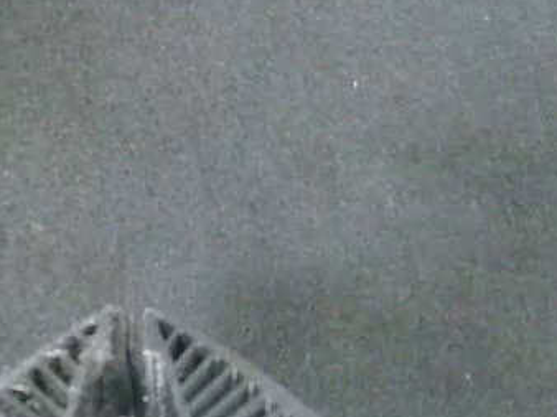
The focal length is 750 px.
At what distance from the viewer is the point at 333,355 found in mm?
180

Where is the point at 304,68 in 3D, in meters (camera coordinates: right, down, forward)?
(0.007, -0.037, 0.204)

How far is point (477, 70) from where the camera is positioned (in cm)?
21.5

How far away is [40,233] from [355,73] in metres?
0.094

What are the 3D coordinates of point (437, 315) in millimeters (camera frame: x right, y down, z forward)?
(39, 26, 189)

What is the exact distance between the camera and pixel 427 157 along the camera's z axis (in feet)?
0.665

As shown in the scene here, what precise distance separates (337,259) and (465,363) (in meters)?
0.039

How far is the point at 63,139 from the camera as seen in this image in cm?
18.3

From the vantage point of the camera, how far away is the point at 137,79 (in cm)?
19.2

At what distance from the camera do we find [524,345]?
0.191 meters

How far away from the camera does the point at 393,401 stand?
0.587 feet

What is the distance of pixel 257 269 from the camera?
0.182m

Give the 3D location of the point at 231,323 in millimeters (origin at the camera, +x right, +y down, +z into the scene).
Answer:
(-11, 27, 177)

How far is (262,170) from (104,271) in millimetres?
48

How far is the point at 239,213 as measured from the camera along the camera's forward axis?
0.611 ft

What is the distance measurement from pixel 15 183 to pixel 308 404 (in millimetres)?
88

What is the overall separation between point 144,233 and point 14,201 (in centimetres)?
3.2

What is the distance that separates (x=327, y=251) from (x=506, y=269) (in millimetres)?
46
